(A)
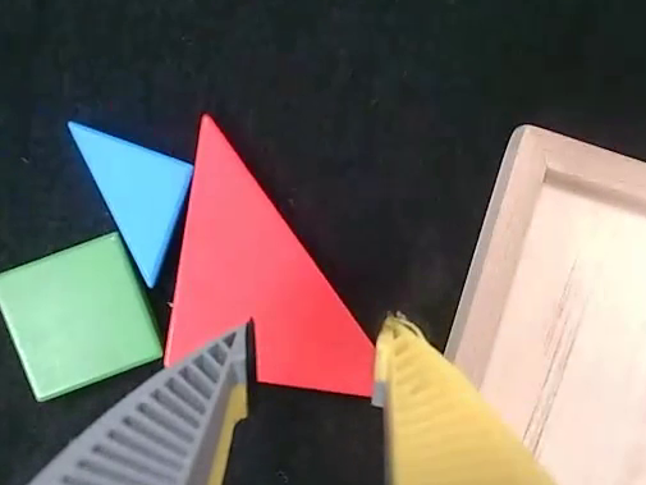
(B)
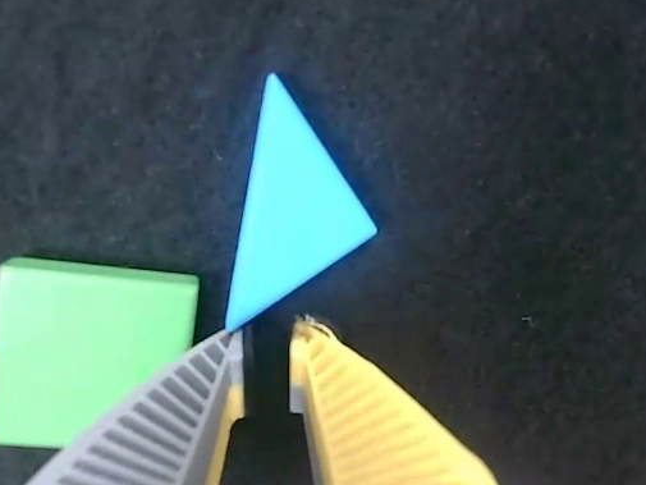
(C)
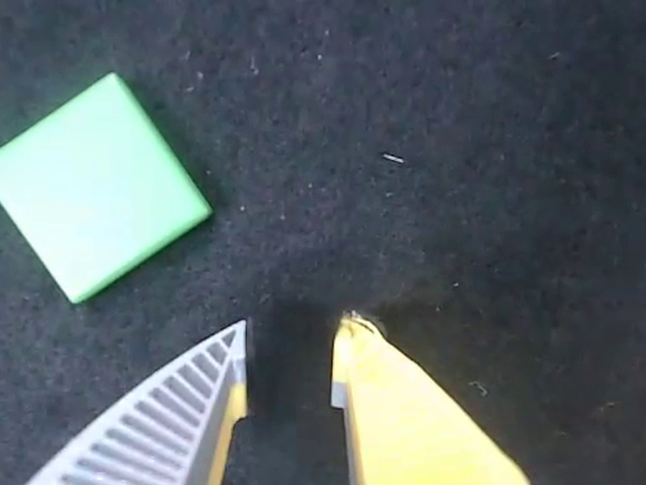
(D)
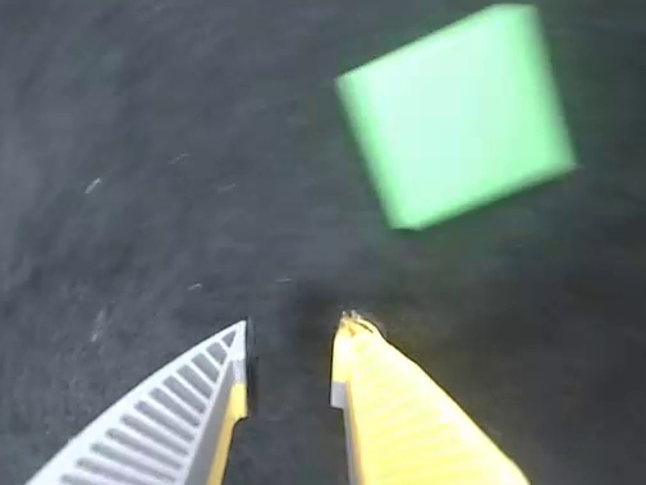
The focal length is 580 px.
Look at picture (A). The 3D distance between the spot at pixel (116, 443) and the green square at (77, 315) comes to seven centimetres.
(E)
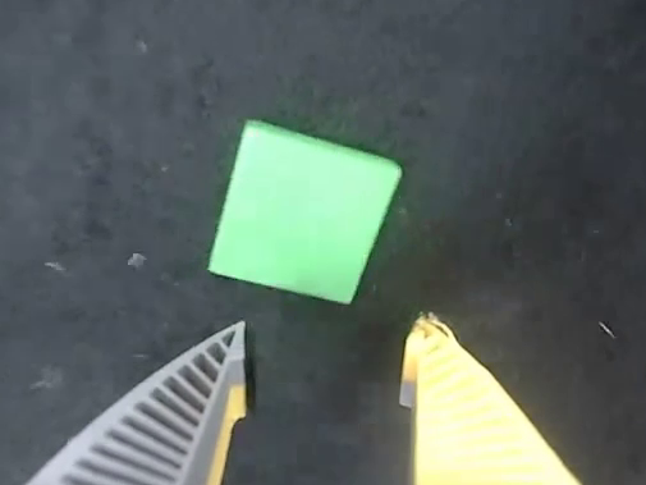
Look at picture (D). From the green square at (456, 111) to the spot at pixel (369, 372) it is six centimetres.
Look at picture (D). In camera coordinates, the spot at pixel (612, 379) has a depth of fifteen centimetres.
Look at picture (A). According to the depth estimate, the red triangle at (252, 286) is fifteen centimetres from the camera.
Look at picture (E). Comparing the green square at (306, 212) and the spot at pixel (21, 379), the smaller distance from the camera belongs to the green square at (306, 212).
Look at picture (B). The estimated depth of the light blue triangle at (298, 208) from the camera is eleven centimetres.
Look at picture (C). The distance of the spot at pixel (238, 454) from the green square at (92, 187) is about seven centimetres.
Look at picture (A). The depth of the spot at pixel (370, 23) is sixteen centimetres.
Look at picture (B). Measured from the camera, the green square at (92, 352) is eleven centimetres away.
